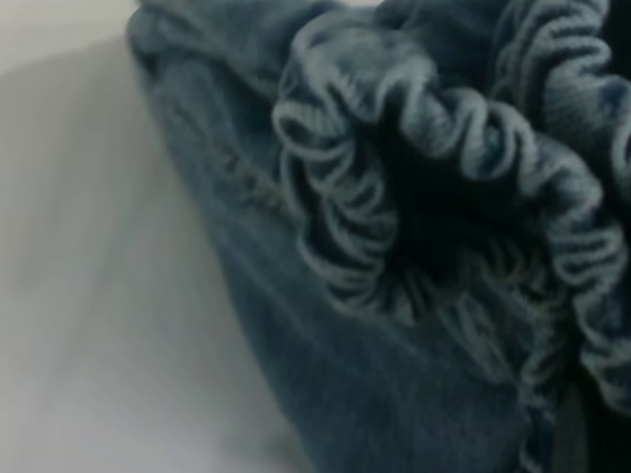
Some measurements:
how about the surface at column 105, row 188, is it farther than 200 mm from the camera
Answer yes or no.
=> yes
Compute the depth difference, the surface at column 91, row 126 minus the surface at column 574, row 367. (Unit: mm)
=> approx. 209 mm
Compute the depth of the surface at column 564, row 385 in camera coordinates. (Unit: mm)
=> approx. 119 mm
What distance is the surface at column 168, row 457 from the camera at? (Unit: mm)
=> approx. 333 mm
Does the surface at column 162, row 445 lie beyond 200 mm of the camera? Answer yes or no.
=> yes
The surface at column 138, row 327 — depth? (Unit: mm)
=> approx. 335 mm
